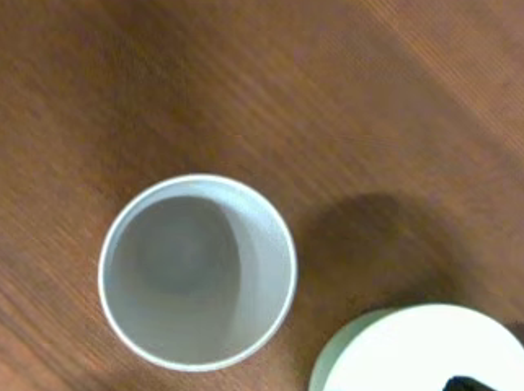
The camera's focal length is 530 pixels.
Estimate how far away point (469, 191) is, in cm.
31.3
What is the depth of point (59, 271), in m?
0.283
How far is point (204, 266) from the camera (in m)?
0.291
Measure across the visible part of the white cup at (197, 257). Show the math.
Real size ≈ 7.7 cm
Edges: (197, 175), (197, 370)
Apparent size = 370 - 175 = 195 px
